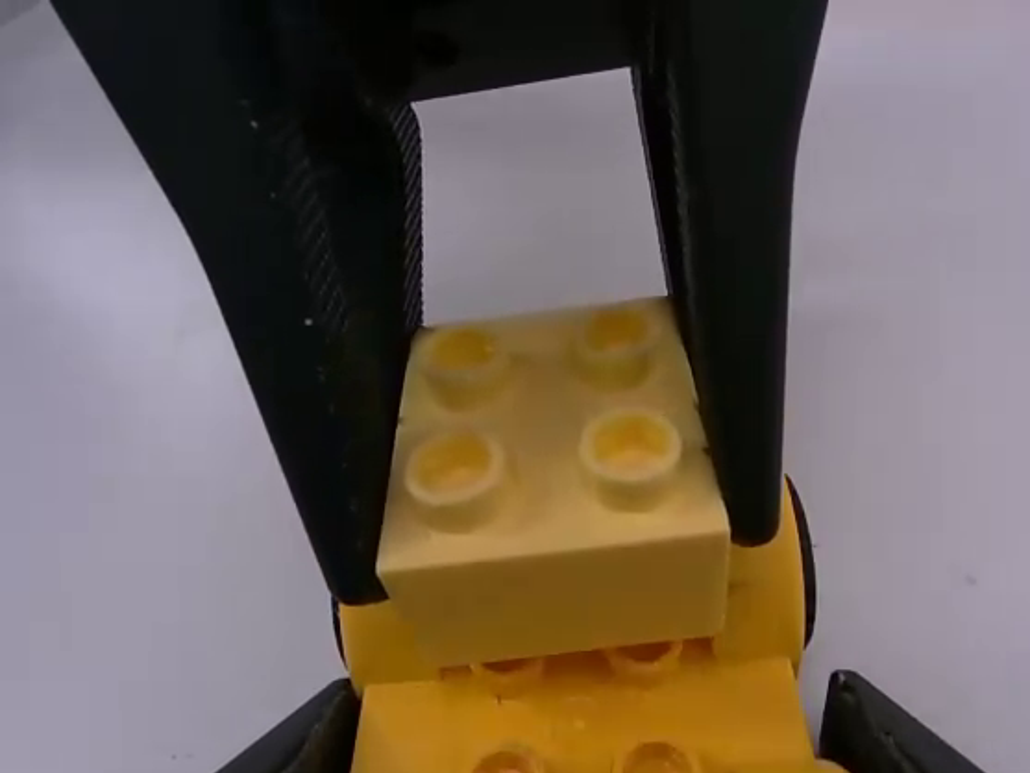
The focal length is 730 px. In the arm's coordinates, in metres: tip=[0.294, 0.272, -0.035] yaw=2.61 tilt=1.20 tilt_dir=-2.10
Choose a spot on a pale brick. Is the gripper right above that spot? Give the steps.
Pale brick: at (559, 472)
Spot straight below the gripper: (599, 718)
Offset right in the image: about -0.002 m
Offset up in the image: about 0.010 m
Image right, in the arm's axes = (cos(yaw), sin(yaw)) = (cos(2.61), sin(2.61)) = (-0.862, 0.507)
Image up, in the arm's axes = (-sin(yaw), cos(yaw)) = (-0.507, -0.862)
Move = offset right * image right + offset up * image up = -0.002 * (-0.862, 0.507) + 0.010 * (-0.507, -0.862) = (-0.003, -0.010) m
Goal = tip + move = (0.294, 0.272) + (-0.003, -0.010) = (0.291, 0.262) m
Length of the move = sqrt((-0.003)^2 + (-0.010)^2) = 0.010 m
Lined up (within 0.02 m)? 0.010 < 0.02, so yes
